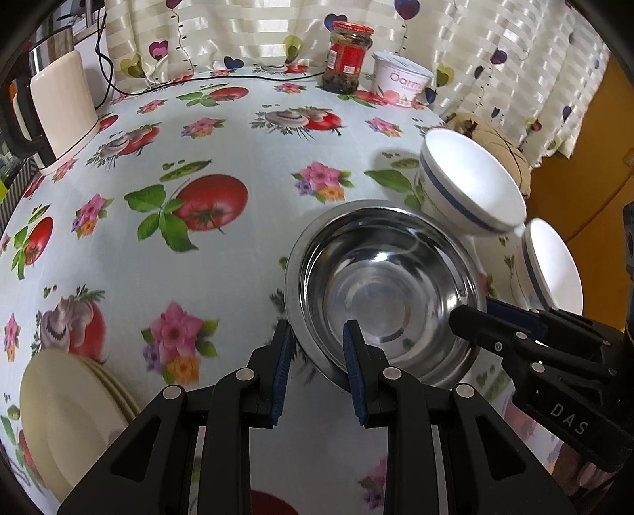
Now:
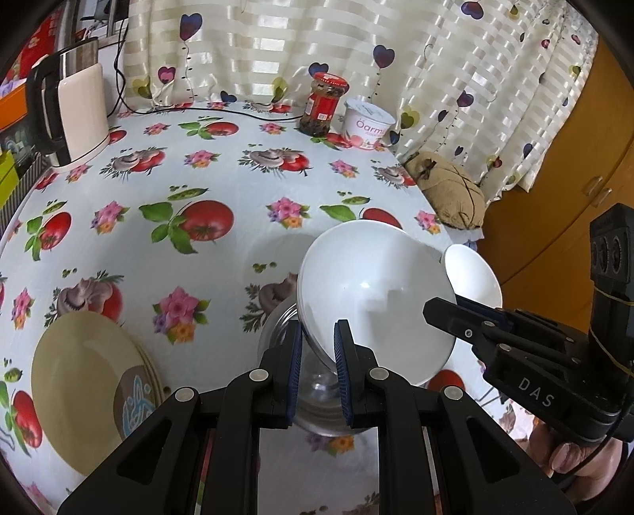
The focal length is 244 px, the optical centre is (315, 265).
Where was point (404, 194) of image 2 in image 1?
hidden
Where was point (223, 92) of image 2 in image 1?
[227, 58]
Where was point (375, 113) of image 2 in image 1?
[408, 65]
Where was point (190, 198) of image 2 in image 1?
[188, 175]
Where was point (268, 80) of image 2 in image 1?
[278, 39]
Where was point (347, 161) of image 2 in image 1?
[385, 118]
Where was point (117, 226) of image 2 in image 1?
[99, 225]
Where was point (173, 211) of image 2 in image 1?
[166, 195]
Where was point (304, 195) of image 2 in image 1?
[341, 159]
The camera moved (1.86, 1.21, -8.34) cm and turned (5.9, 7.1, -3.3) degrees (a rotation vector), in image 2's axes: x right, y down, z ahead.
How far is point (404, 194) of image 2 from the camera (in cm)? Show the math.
In image 1: hidden, so can't triangulate
Estimated depth ~ 42.2 cm
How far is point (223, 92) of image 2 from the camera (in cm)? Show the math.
In image 1: (227, 58)
Lens distortion: too large to triangulate
Estimated depth ~ 43.6 cm
